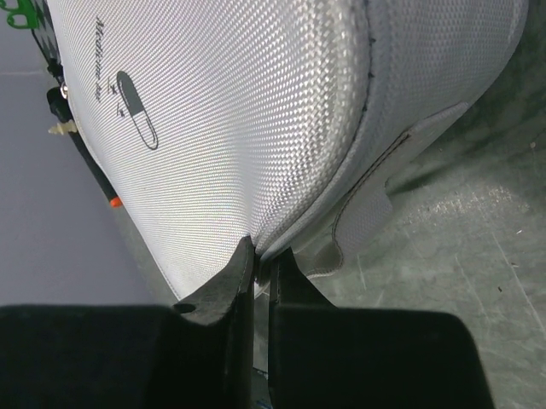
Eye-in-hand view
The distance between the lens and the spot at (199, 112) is 12.4cm.
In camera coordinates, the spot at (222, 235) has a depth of 14.7cm.
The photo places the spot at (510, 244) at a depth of 14.8cm.
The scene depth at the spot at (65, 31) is 18.9cm.
